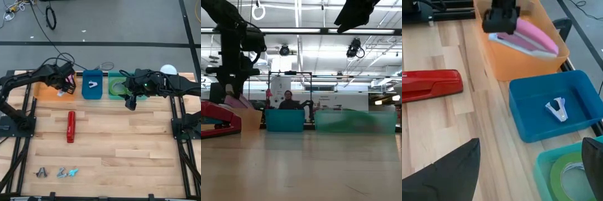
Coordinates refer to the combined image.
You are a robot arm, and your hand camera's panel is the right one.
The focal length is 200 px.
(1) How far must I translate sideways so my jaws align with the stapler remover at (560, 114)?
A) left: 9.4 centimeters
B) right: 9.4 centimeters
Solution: B
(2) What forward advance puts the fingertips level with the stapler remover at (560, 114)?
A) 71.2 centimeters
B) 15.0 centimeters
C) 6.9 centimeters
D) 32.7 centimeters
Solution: D
